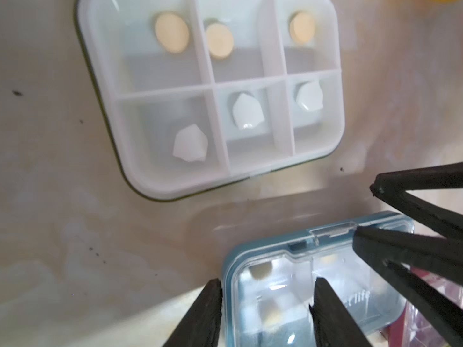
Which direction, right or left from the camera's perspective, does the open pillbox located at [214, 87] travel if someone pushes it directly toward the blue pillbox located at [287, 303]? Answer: right
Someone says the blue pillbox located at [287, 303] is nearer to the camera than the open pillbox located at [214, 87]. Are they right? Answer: no
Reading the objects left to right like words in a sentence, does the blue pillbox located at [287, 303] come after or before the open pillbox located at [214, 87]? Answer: after
